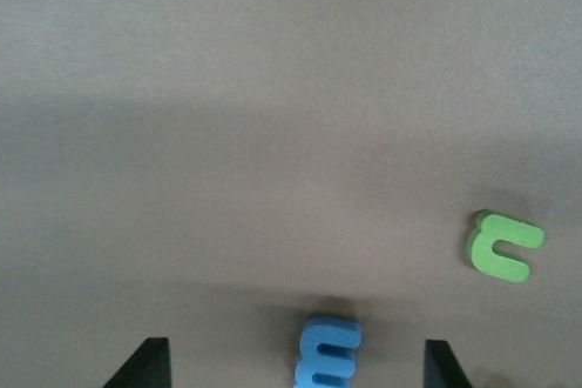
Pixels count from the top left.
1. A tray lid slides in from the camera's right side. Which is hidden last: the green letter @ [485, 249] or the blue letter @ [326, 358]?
the blue letter
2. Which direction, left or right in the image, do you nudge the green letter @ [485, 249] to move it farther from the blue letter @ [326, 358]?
right
